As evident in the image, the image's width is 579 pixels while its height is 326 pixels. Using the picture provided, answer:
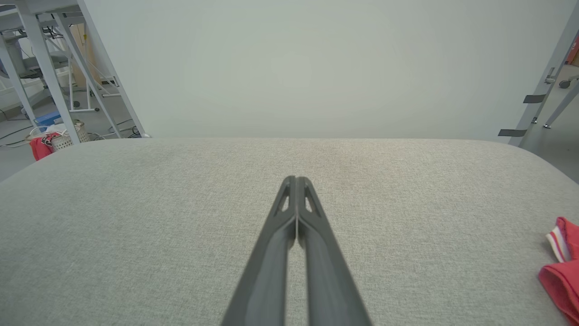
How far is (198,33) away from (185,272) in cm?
59.1

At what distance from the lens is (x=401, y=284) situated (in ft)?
0.65

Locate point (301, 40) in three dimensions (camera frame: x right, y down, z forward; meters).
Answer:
(0.033, -0.299, 0.538)

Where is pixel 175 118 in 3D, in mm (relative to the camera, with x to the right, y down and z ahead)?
(-389, -152, 761)

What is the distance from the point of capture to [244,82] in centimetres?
63.2

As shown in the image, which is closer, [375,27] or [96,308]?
[96,308]

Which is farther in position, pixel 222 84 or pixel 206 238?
pixel 222 84

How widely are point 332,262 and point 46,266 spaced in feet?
1.17

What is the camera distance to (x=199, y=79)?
0.66 m

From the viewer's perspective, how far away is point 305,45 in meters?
0.54

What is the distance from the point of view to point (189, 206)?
0.30 metres

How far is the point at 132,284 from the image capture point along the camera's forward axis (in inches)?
8.58

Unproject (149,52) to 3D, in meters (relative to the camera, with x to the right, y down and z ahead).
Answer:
(-0.406, -0.323, 0.639)

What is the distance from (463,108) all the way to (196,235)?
0.67 metres

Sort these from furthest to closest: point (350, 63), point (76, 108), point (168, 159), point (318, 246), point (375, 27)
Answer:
1. point (76, 108)
2. point (350, 63)
3. point (375, 27)
4. point (168, 159)
5. point (318, 246)

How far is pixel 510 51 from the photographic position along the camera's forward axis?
0.46m

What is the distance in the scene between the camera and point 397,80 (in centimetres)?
54.6

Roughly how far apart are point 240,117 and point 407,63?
480mm

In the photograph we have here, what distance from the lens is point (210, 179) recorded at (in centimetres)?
34.3

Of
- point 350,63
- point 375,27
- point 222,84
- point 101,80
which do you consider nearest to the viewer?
point 375,27

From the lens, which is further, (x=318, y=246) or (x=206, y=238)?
(x=206, y=238)

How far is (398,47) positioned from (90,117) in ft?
8.14

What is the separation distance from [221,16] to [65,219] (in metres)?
0.53
